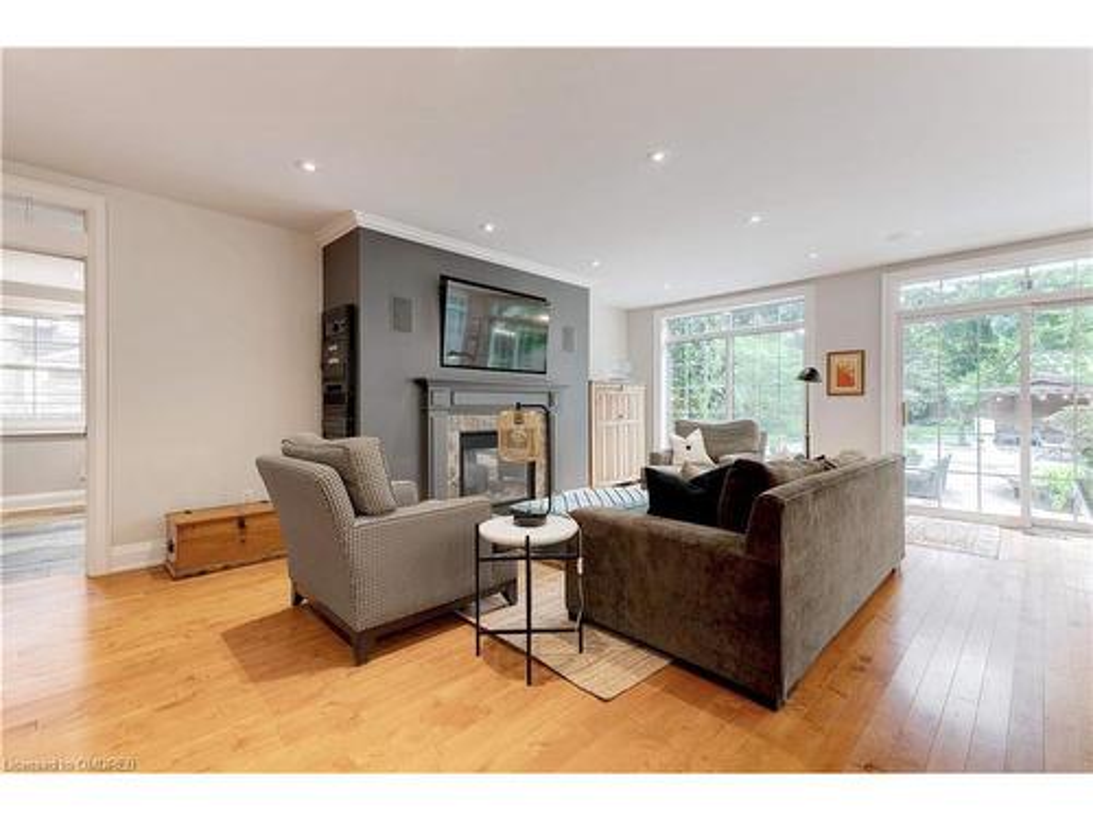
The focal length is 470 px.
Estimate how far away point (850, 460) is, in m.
2.705
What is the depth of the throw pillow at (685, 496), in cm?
209.8
